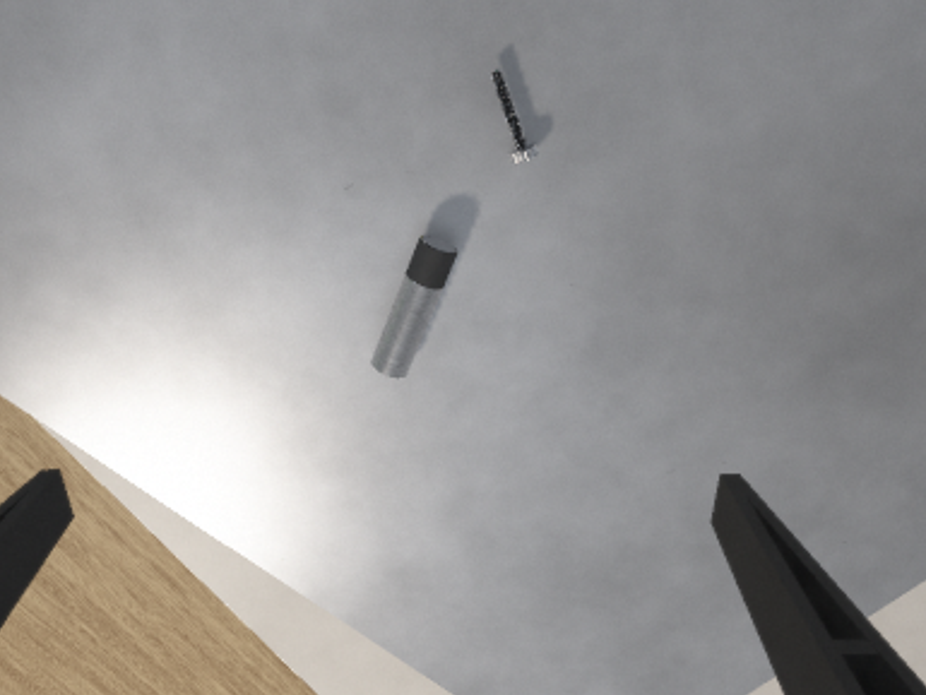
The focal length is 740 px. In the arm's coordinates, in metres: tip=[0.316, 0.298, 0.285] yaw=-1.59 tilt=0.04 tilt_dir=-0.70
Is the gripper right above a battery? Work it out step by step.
Battery: at (414, 306)
Where the gripper would land: (420, 164)
Error right in the picture ≈ -0.004 m
Error up in the picture ≈ -0.059 m
Picture right, in the arm's axes = (cos(yaw), sin(yaw)) = (cos(-1.59), sin(-1.59)) = (-0.019, -1.000)
Picture up, in the arm's axes = (-sin(yaw), cos(yaw)) = (1.000, -0.019)
Move = error right × picture right + error up × picture up = -0.004 × (-0.019, -1.000) + (-0.059) × (1.000, -0.019) = (-0.059, 0.005) m
New position = tip + move = (0.316, 0.298) + (-0.059, 0.005) = (0.257, 0.303) m
Distance to move = √((-0.059)² + 0.005²) = 0.059 m
Lined up (within 0.02 m)? 0.059 ≥ 0.02, so no
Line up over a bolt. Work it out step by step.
Bolt: at (513, 121)
Where the gripper would land: (420, 164)
Error right in the picture ≈ 0.039 m
Error up in the picture ≈ 0.018 m
Picture right, in the arm's axes = (cos(yaw), sin(yaw)) = (cos(-1.59), sin(-1.59)) = (-0.019, -1.000)
Picture up, in the arm's axes = (-sin(yaw), cos(yaw)) = (1.000, -0.019)
Move = error right × picture right + error up × picture up = 0.039 × (-0.019, -1.000) + 0.018 × (1.000, -0.019) = (0.017, -0.039) m
New position = tip + move = (0.316, 0.298) + (0.017, -0.039) = (0.333, 0.259) m
Distance to move = √(0.017² + (-0.039)²) = 0.043 m
Already lined up (within 0.02 m)? 0.043 ≥ 0.02, so no
